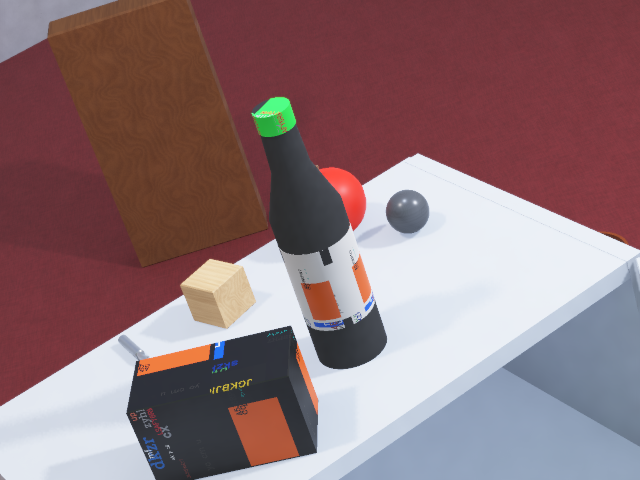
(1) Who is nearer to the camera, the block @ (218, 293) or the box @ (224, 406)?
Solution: That would be the box.
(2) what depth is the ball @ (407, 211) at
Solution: 142 cm or so.
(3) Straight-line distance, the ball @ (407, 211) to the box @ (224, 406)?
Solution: Approximately 31 cm.
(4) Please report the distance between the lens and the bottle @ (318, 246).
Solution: 123 cm.
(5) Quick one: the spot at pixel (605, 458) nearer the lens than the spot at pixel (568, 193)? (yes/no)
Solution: Yes.
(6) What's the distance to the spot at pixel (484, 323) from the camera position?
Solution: 129 cm from the camera.
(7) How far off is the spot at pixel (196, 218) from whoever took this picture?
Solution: It's roughly 343 cm from the lens.
